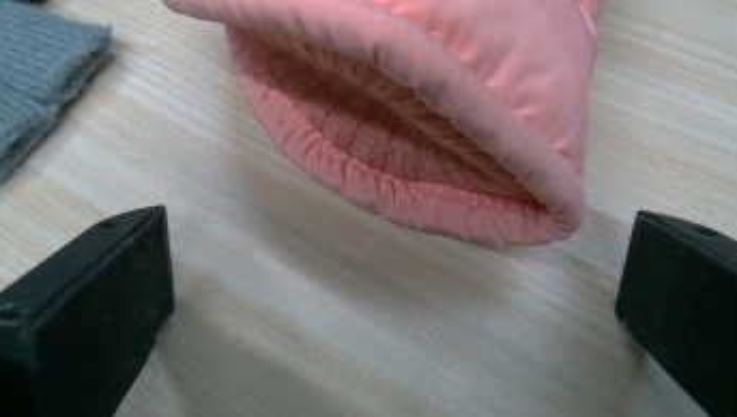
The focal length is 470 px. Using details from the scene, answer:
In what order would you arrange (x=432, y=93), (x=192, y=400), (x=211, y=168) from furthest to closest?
(x=211, y=168) → (x=192, y=400) → (x=432, y=93)

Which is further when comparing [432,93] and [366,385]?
[366,385]

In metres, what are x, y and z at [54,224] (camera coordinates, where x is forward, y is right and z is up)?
(0.105, -0.073, -0.004)

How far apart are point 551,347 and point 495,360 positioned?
12 mm

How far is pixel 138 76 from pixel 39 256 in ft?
0.174

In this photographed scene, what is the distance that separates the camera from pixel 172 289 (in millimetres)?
95

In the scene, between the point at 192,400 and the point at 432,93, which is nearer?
the point at 432,93

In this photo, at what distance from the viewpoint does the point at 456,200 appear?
103 millimetres

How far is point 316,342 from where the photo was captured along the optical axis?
9.6 cm

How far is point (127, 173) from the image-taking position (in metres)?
0.111

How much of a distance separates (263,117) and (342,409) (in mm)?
70

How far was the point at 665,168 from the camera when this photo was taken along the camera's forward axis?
116mm

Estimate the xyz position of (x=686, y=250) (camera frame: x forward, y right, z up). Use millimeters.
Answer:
(71, 47, -6)

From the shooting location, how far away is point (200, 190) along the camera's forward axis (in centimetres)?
11.0

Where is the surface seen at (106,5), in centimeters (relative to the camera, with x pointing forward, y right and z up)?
(13.4, -7.9, 6.1)

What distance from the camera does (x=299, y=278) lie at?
0.102m

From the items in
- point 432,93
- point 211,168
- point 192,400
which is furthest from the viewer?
point 211,168

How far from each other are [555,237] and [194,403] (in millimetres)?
78

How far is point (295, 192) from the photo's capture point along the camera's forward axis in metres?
0.110

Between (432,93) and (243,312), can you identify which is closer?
(432,93)

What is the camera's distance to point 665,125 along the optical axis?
12.2 centimetres

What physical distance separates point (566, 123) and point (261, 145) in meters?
0.070

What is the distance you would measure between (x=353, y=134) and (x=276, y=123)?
20 mm
